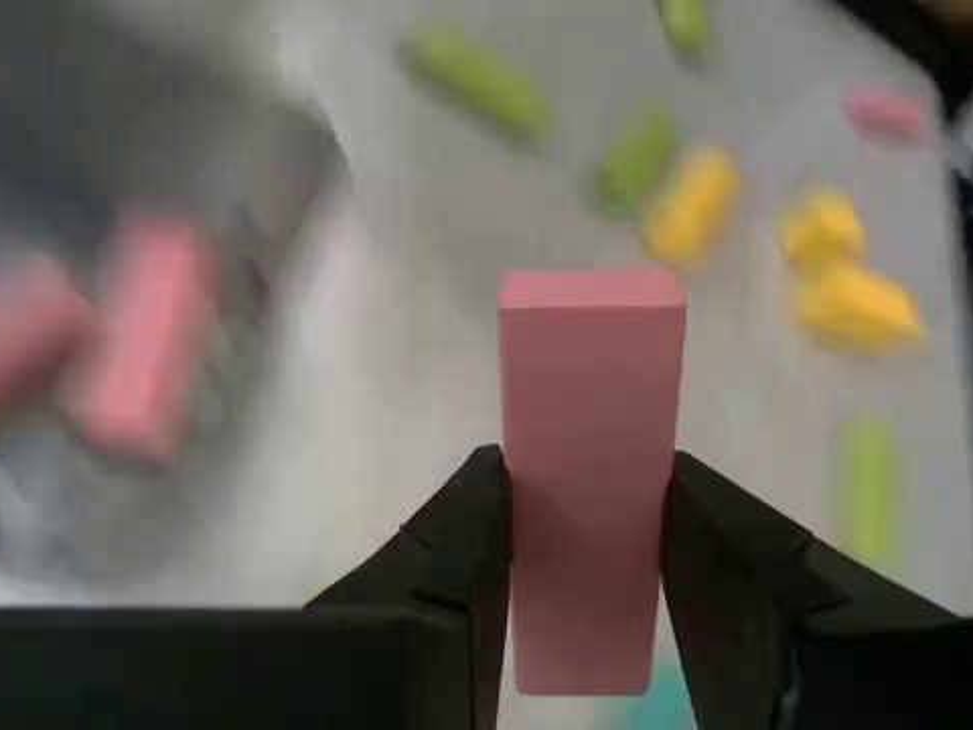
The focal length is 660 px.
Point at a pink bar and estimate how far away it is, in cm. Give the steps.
Location: (588, 457)
Endpoints: (511, 481), (669, 481)
Size in pixels = 669 - 511 = 158 px
Actual size ~ 2.2 cm
Distance from the camera = focal length * actual size / size in pixels = 660 * 2.2 / 158 = 9.2 cm
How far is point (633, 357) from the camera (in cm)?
8.5
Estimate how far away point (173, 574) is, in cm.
20.8
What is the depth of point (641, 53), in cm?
42.1
